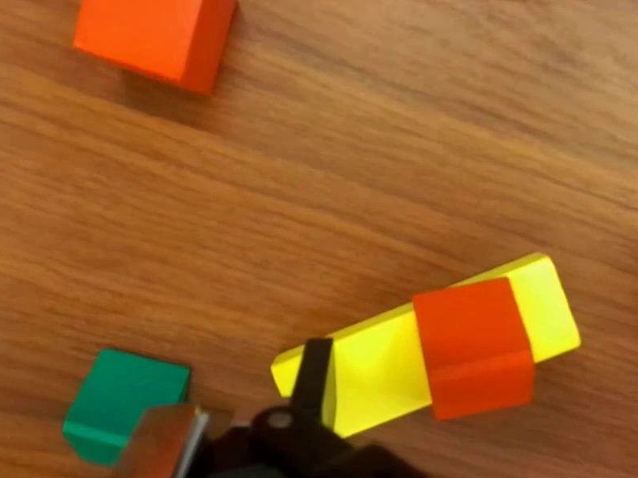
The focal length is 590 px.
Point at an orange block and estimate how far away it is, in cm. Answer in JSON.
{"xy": [479, 360], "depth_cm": 16.0}
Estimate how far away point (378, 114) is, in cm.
18.7
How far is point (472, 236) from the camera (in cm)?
19.4
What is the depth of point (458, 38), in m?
0.183
